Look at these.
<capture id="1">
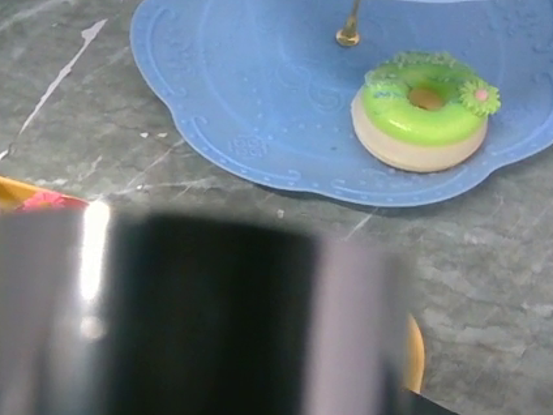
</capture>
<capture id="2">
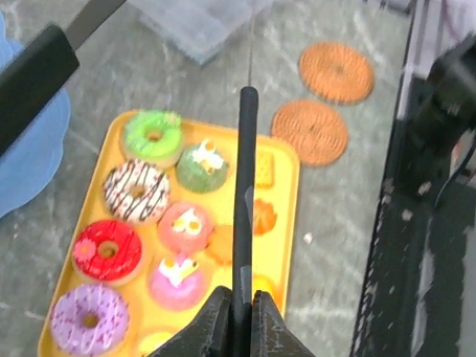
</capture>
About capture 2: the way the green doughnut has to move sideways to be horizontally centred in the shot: right.
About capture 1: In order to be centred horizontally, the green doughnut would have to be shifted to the left.
